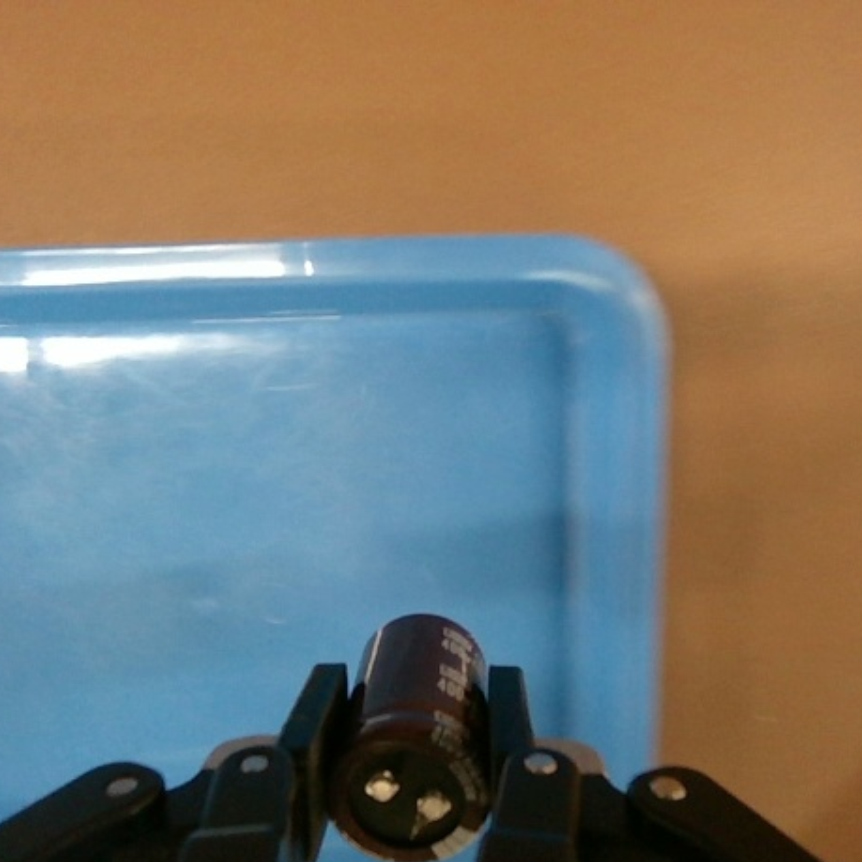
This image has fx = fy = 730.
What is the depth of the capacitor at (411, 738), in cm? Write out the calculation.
True size ≈ 2.6 cm
Endpoints: (346, 738), (487, 738)
Size in pixels = 487 − 346 = 141 px
Distance = focal length × true size ÷ size in pixels = 730 × 2.6 ÷ 141 = 13.5 cm
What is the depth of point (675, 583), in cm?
28.9
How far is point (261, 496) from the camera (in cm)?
27.5
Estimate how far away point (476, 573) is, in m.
0.28
